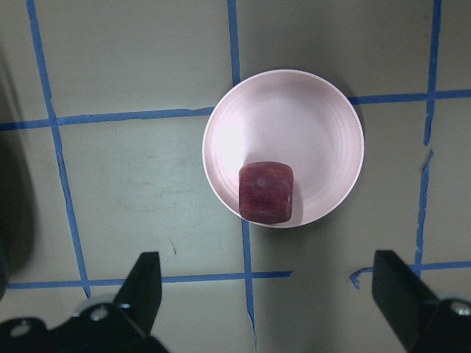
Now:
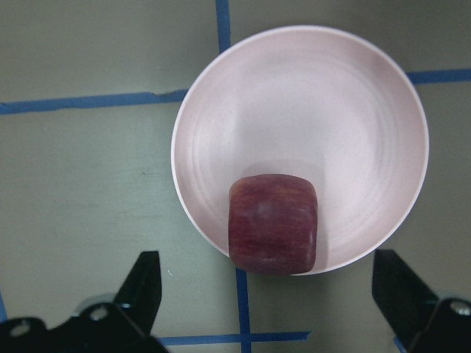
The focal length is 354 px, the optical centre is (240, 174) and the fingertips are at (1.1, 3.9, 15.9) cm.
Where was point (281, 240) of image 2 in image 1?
[271, 199]
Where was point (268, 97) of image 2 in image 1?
[263, 112]
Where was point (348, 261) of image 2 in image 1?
[316, 218]
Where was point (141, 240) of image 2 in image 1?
[179, 207]
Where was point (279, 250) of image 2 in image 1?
[269, 205]
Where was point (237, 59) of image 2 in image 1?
[244, 89]
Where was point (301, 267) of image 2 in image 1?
[282, 216]
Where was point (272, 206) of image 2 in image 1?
[265, 179]
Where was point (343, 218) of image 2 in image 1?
[313, 190]
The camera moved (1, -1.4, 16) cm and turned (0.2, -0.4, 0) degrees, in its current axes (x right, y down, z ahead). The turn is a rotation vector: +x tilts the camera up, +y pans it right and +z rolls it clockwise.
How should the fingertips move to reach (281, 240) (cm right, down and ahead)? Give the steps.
Same point in image 1: (271, 199)
Lens distortion: small
With the camera's turn undone = (271, 199) rotated by (-0.2, 0.4, 0) degrees = (274, 200)
Shift in y = 200 - 240 = -40 px
Pixels from centre = 200 - 174 = 26 px
Depth = (focal length * move down - pixels from centre * move ahead) / shift = (354 * (-1.4) - 26 * 16) / (-40) = (-495.6 - 416) / (-40) = -911.6 / (-40) = 22.8 cm
Right of the camera = (x - centre x) * depth / focal length = (281 - 240) * 22.8 / 354 = 2.6 cm
Down from the camera = (y - centre y) * depth / focal length = (240 - 174) * 22.8 / 354 = 4.3 cm
Offset = (right, down, depth) - fingertips = (2.6, 4.3, 22.8) - (1.1, 3.9, 15.9) = (1.5, 0.4, 6.9) cm
Would closing now pinch that exact spot? no
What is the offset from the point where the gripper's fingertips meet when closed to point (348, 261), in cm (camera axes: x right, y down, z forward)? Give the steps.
Same point in image 1: (316, 218)
Lens distortion: small
With the camera's turn undone = (316, 218) rotated by (-0.2, 0.4, 0) degrees = (319, 219)
Shift in y = 219 - 261 = -42 px
Pixels from centre = 219 - 174 = 45 px
Depth = (focal length * move down - pixels from centre * move ahead) / shift = (354 * (-1.4) - 45 * 16) / (-42) = (-495.6 - 720) / (-42) = -1215.6 / (-42) = 28.9 cm
Right of the camera = (x - centre x) * depth / focal length = (348 - 240) * 28.9 / 354 = 8.8 cm
Down from the camera = (y - centre y) * depth / focal length = (261 - 174) * 28.9 / 354 = 7.1 cm
Offset = (right, down, depth) - fingertips = (8.8, 7.1, 28.9) - (1.1, 3.9, 15.9) = (7.7, 3.2, 13.0) cm
Would closing now pinch that exact spot? no
